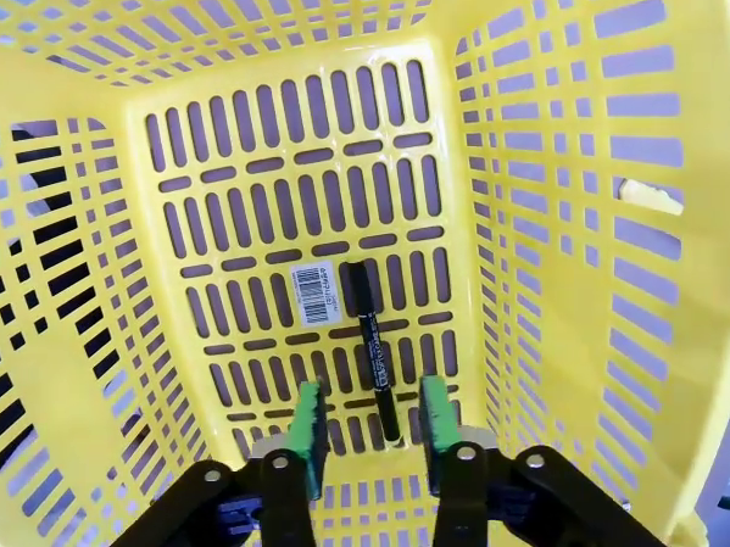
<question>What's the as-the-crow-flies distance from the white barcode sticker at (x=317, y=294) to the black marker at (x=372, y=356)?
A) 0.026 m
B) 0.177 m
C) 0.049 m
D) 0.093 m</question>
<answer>C)</answer>
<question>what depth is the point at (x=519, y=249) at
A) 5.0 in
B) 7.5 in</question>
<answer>B)</answer>
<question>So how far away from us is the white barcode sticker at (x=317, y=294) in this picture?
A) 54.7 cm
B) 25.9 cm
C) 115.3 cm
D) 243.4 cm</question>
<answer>B)</answer>
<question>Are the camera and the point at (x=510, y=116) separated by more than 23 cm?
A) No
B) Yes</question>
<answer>A)</answer>
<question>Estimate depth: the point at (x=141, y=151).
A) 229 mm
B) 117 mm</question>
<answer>A)</answer>
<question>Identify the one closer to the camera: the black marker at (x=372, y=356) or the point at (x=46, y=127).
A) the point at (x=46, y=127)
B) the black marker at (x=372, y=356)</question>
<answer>A)</answer>
